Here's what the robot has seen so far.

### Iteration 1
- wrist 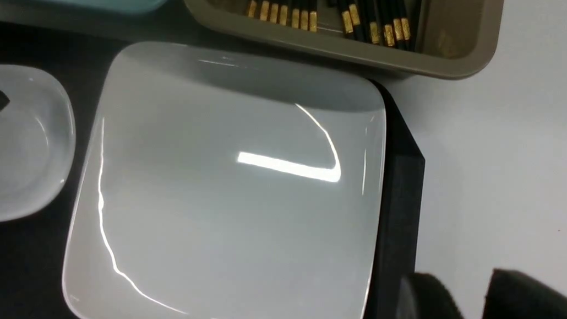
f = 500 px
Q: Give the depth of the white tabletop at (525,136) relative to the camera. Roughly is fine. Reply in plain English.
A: 0.44 m from the camera.
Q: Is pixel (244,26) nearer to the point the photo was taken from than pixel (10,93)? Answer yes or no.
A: yes

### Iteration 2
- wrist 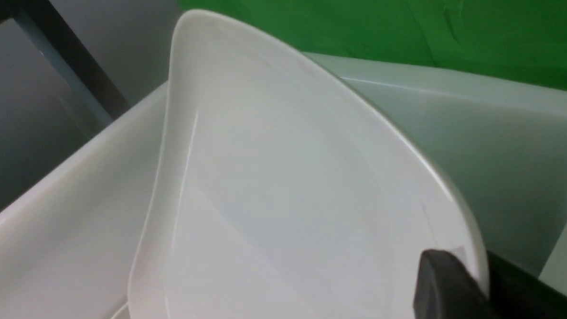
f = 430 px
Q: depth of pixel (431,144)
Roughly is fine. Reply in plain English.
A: Depth: 0.29 m.
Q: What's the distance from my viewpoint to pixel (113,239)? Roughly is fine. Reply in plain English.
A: The depth is 0.41 m.
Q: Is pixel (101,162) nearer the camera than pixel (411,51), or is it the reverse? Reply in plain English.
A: That's pixel (411,51).
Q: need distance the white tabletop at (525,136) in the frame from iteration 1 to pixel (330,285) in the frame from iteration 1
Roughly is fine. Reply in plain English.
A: It comes to 0.22 m.
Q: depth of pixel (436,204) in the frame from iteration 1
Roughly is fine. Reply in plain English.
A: That's 0.42 m.
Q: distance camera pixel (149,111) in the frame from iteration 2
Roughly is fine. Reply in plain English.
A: About 0.40 m.
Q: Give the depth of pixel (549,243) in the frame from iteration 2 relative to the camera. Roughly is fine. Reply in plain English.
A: Depth: 0.27 m.
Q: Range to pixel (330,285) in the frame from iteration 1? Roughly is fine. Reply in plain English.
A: That's 0.38 m.
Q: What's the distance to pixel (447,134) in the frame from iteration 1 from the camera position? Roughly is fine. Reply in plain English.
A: Around 0.44 m.
